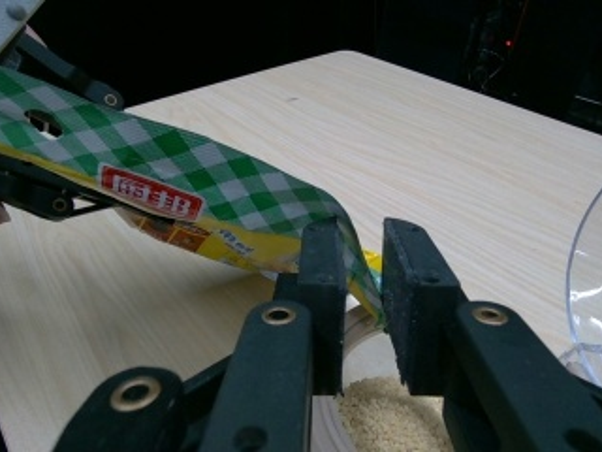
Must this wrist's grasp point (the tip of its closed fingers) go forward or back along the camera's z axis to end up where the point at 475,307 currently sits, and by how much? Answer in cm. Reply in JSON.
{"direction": "back", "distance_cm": 3.9}

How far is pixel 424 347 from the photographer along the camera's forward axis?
0.08 meters

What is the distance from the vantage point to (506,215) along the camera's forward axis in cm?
34.7

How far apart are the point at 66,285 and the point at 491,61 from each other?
2069mm

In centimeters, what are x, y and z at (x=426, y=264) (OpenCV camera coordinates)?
(2.6, 0.8, 8.4)

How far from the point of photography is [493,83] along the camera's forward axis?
189.1 cm

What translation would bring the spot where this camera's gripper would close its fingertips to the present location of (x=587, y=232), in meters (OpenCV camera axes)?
(0.077, -0.006, 0.013)

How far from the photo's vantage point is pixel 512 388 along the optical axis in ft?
0.18

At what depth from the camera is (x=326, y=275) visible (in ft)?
0.26

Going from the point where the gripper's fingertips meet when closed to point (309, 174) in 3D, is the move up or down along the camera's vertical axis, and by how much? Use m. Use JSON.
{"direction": "up", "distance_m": 0.058}

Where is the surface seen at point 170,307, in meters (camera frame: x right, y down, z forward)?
(-0.085, 0.053, 0.271)

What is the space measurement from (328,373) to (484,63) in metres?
2.13

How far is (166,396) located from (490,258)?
0.30 m

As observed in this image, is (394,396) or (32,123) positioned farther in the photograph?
(394,396)

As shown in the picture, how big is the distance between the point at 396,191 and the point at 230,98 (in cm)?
27.2

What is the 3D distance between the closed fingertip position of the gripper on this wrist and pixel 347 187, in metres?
0.27

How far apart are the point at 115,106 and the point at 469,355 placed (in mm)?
185

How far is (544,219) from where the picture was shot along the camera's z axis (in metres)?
0.34

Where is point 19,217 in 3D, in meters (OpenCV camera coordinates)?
(-0.228, -0.007, 0.343)

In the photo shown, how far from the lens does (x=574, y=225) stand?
13.22 inches

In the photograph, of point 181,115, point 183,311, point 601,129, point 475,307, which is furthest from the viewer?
point 601,129

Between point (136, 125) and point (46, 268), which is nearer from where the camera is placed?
point (136, 125)

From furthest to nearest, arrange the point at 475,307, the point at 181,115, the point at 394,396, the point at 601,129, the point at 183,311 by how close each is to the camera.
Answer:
the point at 601,129
the point at 181,115
the point at 183,311
the point at 394,396
the point at 475,307

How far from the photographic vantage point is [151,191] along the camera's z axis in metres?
0.14

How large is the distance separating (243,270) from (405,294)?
0.22m

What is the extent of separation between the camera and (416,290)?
77 millimetres

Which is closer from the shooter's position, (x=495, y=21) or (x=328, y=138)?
(x=328, y=138)
